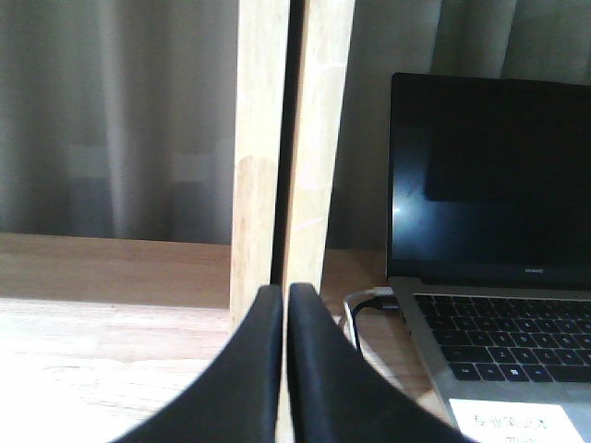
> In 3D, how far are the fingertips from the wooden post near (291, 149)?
88 mm
